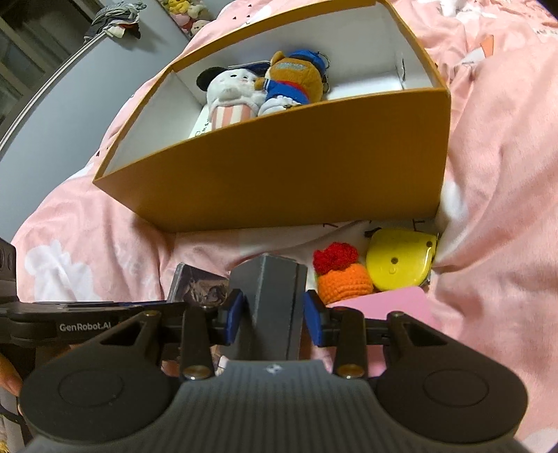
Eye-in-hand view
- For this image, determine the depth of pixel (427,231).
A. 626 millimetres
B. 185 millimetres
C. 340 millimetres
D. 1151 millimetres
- B
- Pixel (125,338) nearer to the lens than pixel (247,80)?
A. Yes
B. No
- A
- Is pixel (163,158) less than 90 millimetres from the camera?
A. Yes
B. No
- B
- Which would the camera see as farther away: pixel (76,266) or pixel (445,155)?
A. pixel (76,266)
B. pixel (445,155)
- A
